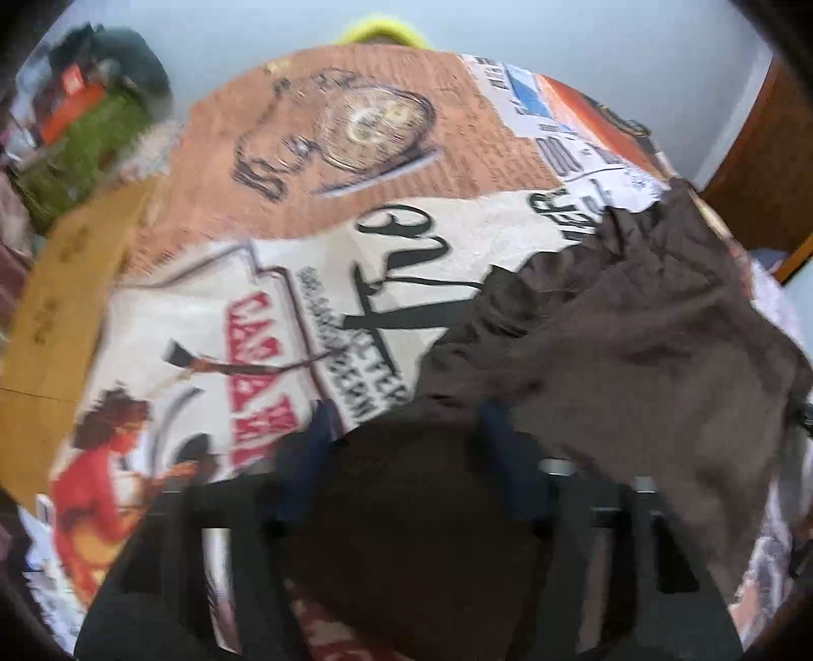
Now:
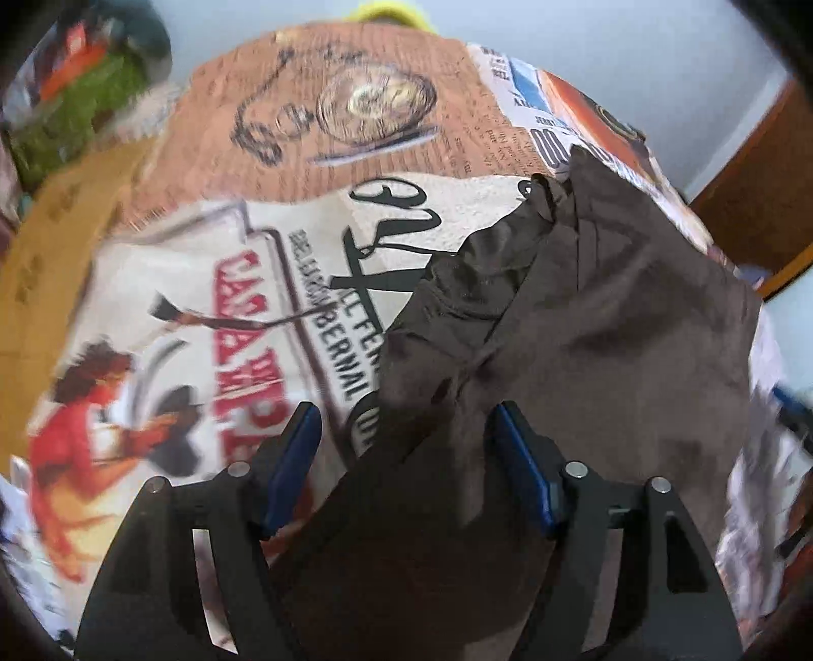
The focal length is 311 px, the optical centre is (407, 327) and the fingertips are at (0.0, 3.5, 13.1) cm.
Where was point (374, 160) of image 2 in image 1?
[379, 188]
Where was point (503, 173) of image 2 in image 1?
[512, 188]
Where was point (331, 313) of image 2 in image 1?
[343, 357]
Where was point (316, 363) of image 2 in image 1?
[332, 409]
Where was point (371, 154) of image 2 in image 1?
[375, 182]
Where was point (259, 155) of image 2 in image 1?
[262, 191]
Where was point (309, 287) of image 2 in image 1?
[320, 327]
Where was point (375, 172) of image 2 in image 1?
[381, 200]
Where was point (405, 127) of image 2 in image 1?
[407, 150]
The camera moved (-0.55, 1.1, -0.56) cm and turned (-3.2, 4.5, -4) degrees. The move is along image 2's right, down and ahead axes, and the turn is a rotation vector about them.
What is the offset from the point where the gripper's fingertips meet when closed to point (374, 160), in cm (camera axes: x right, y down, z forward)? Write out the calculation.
Match in image 1: (379, 188)
Lens distortion: too large to triangulate
Depth ≈ 24.7 cm
Right of the camera ≈ -2.9 cm
Down from the camera ≈ -14.8 cm
Offset = (right, down, depth) - fingertips = (-2.9, -14.8, 24.7) - (0.0, 3.5, 13.1) = (-2.9, -18.3, 11.6) cm
Between the fingers? no
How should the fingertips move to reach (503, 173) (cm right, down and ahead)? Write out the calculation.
Match in image 1: (512, 188)
Lens distortion: too large to triangulate
Depth ≈ 23.2 cm
Right of the camera ≈ 8.2 cm
Down from the camera ≈ -13.1 cm
Offset = (right, down, depth) - fingertips = (8.2, -13.1, 23.2) - (0.0, 3.5, 13.1) = (8.2, -16.6, 10.1) cm
Between the fingers? no
